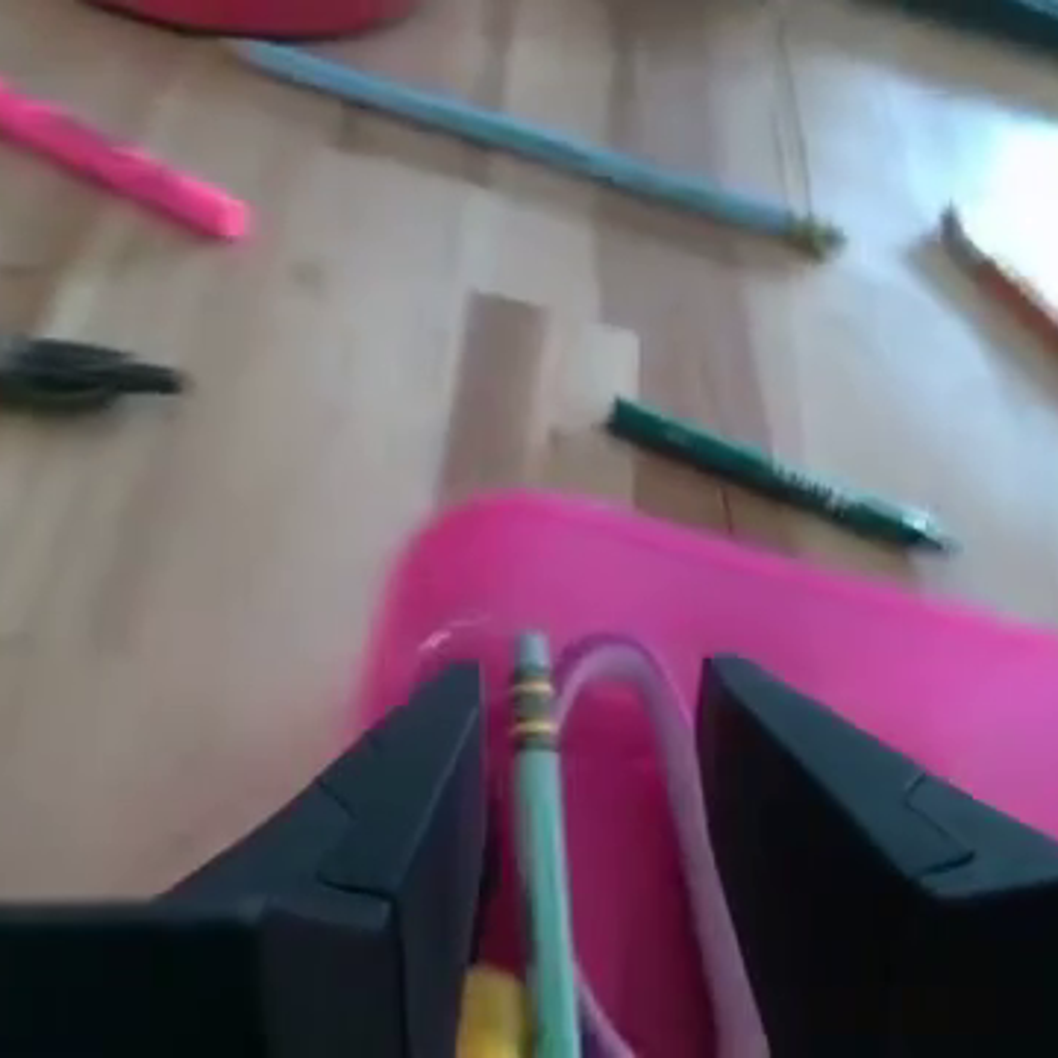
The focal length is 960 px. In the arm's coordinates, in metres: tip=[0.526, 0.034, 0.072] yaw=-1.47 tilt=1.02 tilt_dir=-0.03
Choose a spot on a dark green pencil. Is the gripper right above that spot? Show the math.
Dark green pencil: at (774, 468)
Going straight down, the gripper lands at: (473, 879)
Offset right in the image ≈ 0.069 m
Offset up in the image ≈ 0.097 m
Image right, in the arm's axes = (cos(yaw), sin(yaw)) = (cos(-1.47), sin(-1.47)) = (0.101, -0.995)
Image up, in the arm's axes = (-sin(yaw), cos(yaw)) = (0.995, 0.101)
Move = offset right × image right + offset up × image up = 0.069 × (0.101, -0.995) + 0.097 × (0.995, 0.101) = (0.103, -0.059) m
Target = tip + move = (0.526, 0.034) + (0.103, -0.059) = (0.629, -0.025) m
Distance to move = √(0.103² + (-0.059)²) = 0.119 m
Lined up (within 0.02 m)? 0.119 ≥ 0.02, so no
